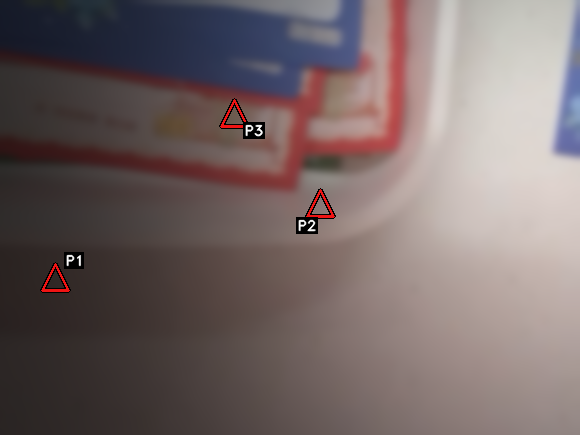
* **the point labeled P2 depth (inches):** 10.5
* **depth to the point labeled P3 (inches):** 10.8
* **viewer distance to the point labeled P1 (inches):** 11.9
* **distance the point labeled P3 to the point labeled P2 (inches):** 2.3
